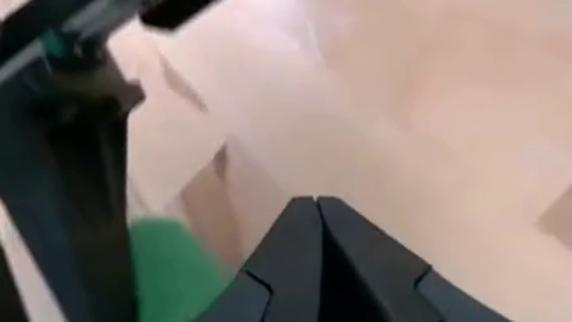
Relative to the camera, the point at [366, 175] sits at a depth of 18 cm.
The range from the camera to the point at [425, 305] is 7 cm.
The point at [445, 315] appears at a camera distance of 6 cm.
